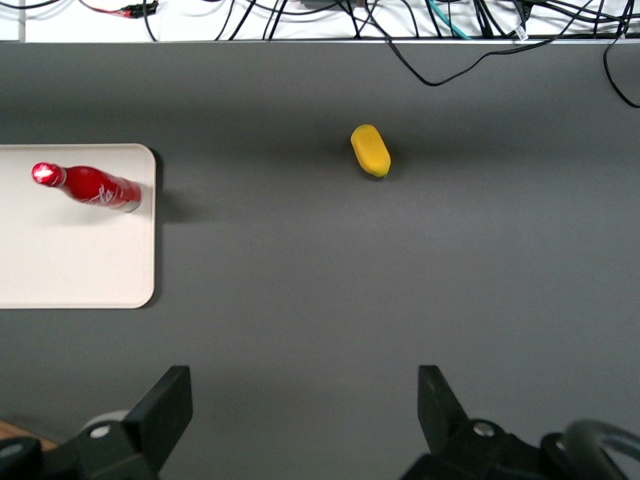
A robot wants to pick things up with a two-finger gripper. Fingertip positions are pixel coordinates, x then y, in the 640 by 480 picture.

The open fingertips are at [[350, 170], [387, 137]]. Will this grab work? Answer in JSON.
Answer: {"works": true}

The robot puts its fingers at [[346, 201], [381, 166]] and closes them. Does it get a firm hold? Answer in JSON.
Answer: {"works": false, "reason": "finger_hits_object"}

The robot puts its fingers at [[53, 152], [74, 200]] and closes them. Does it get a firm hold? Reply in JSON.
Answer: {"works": true}

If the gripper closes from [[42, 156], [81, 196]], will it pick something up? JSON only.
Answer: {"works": true}

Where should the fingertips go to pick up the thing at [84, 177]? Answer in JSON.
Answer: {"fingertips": [[36, 195], [84, 163]]}

